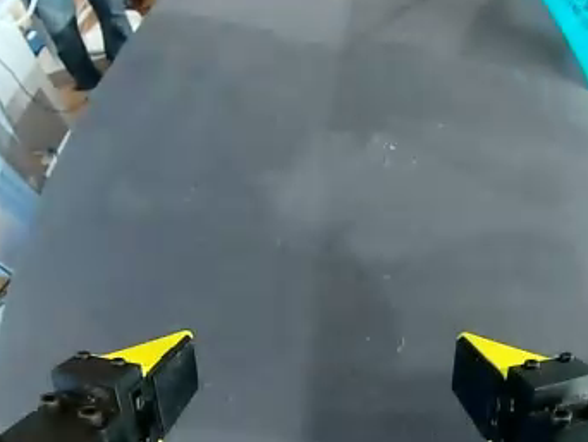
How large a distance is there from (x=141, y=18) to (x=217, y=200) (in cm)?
181.2

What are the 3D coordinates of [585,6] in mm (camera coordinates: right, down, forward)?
(416, -312, 324)

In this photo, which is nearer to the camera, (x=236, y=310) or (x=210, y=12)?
(x=236, y=310)

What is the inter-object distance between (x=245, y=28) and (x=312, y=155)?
220mm

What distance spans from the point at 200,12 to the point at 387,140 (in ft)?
1.07

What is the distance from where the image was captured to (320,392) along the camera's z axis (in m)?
0.23

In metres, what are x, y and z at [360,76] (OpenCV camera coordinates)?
(0.068, -0.152, 0.355)

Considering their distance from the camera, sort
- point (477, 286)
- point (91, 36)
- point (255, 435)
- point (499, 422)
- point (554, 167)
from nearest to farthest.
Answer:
point (499, 422)
point (255, 435)
point (477, 286)
point (554, 167)
point (91, 36)

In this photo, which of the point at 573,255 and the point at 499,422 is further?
the point at 573,255

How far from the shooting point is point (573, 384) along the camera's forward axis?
56 millimetres

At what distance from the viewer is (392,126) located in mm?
324

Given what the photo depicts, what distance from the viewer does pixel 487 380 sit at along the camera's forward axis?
7.9cm

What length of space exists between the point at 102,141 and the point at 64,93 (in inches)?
56.61

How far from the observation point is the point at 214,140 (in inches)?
12.92

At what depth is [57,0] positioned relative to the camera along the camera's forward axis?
0.88 m

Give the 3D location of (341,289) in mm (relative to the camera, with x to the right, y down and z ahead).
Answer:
(34, 51, 261)

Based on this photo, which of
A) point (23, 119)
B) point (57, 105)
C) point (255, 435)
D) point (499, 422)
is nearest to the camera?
point (499, 422)

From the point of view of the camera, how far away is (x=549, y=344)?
0.23 meters

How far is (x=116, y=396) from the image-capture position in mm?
64

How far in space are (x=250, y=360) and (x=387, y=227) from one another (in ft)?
0.48

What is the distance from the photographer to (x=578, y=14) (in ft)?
1.14

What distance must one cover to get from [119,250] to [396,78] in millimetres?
320

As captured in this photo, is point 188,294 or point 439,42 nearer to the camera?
point 188,294
